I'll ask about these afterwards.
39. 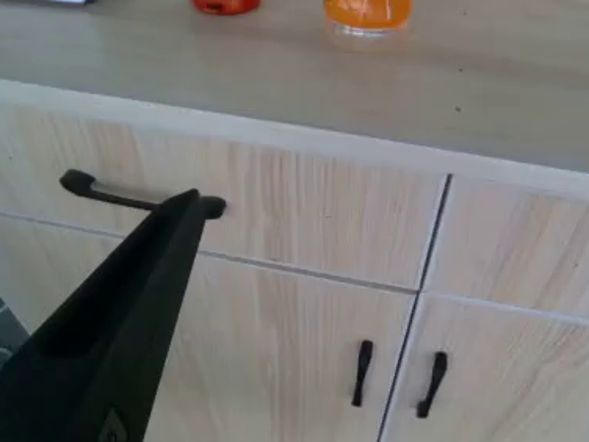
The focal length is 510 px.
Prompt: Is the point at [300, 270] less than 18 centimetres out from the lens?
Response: no

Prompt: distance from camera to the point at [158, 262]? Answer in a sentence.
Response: It's 10.0 centimetres away.

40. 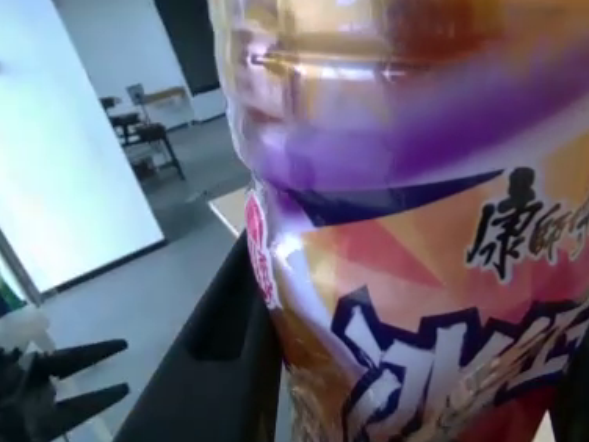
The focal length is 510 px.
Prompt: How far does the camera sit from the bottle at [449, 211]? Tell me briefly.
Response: 6.2 centimetres from the camera.

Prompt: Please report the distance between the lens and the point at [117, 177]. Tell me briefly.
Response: 357.8 centimetres from the camera.

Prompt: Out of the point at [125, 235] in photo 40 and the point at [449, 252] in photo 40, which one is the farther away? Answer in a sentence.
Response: The point at [125, 235] in photo 40 is further.

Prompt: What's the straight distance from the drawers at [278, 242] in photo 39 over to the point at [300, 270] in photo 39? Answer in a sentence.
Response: That's roughly 4.0 centimetres.

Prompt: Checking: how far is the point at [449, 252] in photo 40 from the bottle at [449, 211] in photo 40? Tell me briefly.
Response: Looks like 0.6 centimetres.

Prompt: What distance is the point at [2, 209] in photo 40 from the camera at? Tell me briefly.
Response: Close to 344.5 centimetres.

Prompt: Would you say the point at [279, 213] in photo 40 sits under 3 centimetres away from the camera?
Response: no

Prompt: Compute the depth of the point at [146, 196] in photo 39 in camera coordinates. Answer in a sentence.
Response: That's 42.0 centimetres.

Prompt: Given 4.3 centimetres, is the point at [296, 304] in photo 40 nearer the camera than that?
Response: no

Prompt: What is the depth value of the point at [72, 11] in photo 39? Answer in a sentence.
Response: That's 45.7 centimetres.

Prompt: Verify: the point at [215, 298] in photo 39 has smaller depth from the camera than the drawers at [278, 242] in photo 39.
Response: no

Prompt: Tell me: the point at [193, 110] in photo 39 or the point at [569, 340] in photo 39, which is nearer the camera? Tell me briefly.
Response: the point at [193, 110] in photo 39

